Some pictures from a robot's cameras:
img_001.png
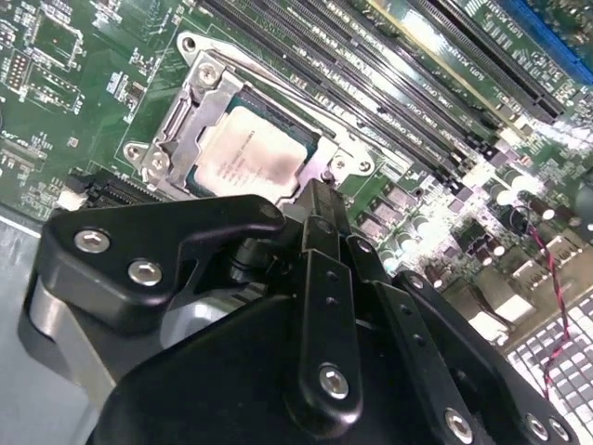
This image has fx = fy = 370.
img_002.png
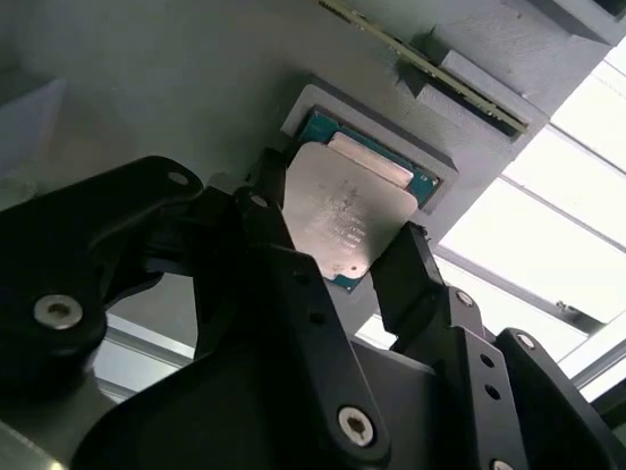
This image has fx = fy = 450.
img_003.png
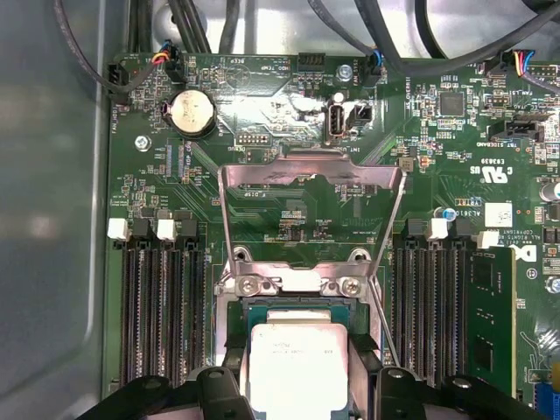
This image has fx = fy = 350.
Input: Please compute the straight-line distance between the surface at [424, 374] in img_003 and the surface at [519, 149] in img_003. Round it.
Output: 5 in
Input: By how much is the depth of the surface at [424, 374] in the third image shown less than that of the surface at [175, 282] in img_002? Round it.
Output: 1 in
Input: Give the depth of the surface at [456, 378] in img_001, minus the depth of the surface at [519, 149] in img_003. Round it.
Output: -3 in
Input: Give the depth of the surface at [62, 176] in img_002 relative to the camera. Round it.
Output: 6 in
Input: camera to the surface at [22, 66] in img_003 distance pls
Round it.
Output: 4 in
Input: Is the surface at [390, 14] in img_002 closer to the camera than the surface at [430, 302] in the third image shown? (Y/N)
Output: Y
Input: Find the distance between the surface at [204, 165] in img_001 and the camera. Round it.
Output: 7 in
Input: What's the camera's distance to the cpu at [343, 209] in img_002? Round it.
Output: 6 in
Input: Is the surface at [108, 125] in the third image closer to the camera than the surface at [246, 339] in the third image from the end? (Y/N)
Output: N
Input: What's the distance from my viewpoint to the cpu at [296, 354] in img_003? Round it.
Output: 6 in
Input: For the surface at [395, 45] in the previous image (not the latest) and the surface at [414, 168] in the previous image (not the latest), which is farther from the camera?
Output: the surface at [414, 168] in the previous image (not the latest)
